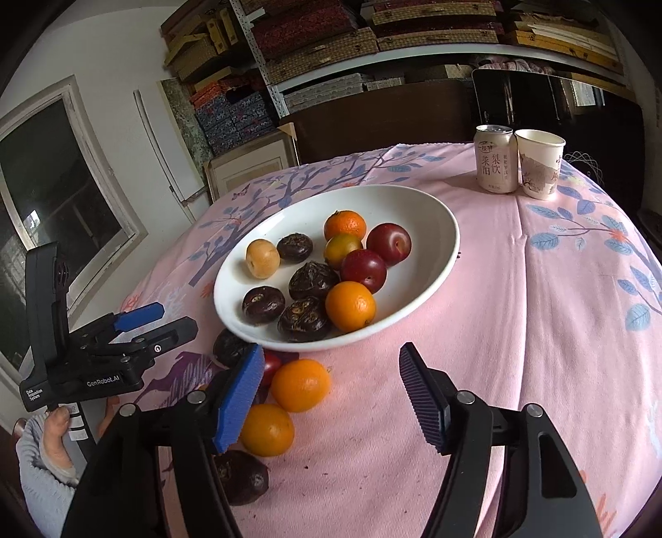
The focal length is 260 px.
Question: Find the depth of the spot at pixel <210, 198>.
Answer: Around 146.9 cm.

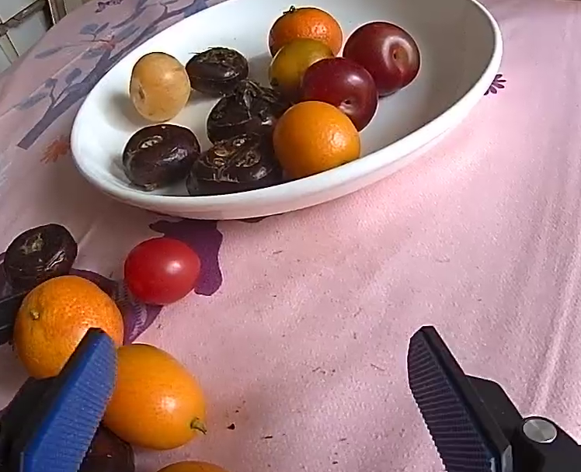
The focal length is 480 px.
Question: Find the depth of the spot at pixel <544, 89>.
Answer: Around 23.0 cm.

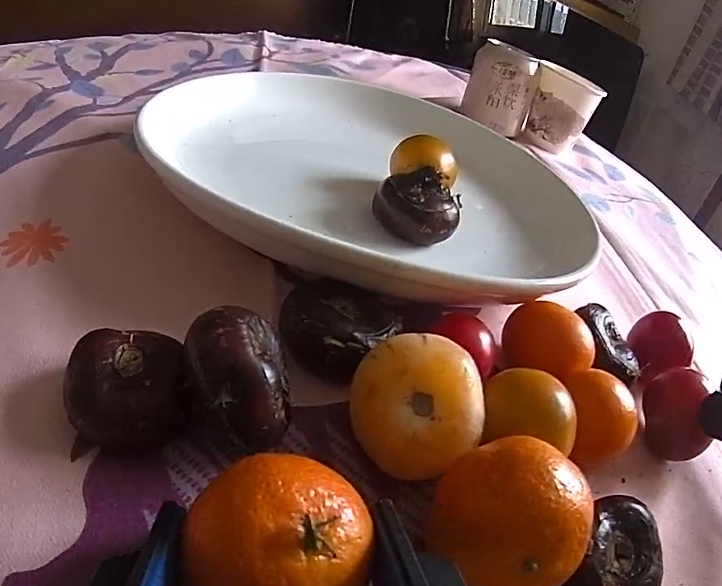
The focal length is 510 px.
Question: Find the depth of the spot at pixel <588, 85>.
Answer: Around 47.0 cm.

